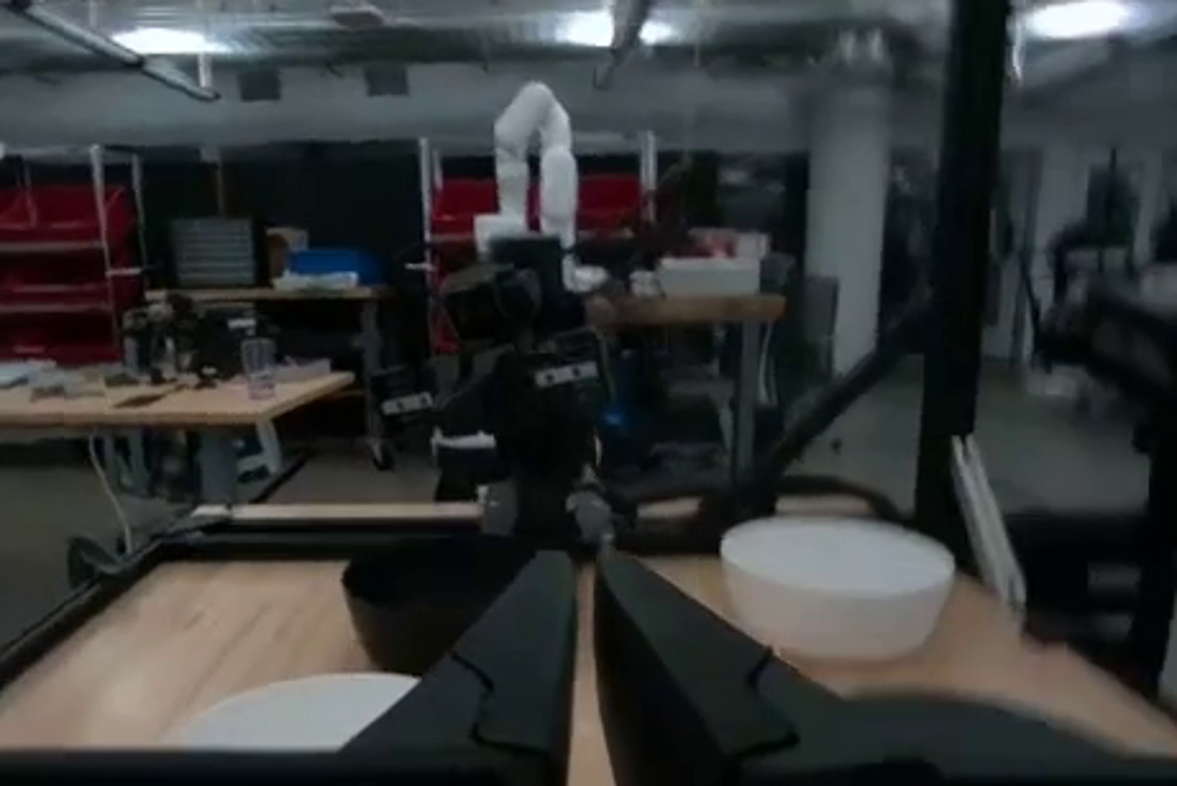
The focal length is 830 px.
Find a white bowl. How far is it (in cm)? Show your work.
Position in the image: (853, 608)
Edge pixels: (728, 584), (948, 593)
Span in pixels = sqrt((948 - 728)**2 + (593 - 584)**2) = 220 px
Real span ~ 14.1 cm
Distance from the camera = focal length * real span / span in pixels = 830 * 14.1 / 220 = 53.2 cm
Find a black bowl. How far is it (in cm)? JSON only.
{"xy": [420, 572], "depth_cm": 66.7}
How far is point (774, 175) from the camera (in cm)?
449.5
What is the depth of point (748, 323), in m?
2.387
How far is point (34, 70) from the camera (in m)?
4.698
